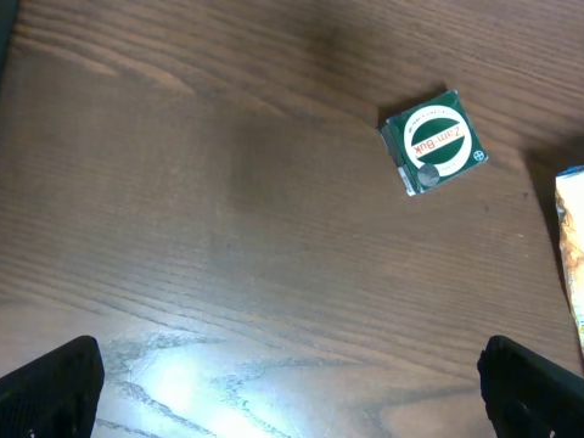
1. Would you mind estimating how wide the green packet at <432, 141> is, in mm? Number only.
66
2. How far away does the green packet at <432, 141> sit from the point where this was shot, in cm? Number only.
30.5
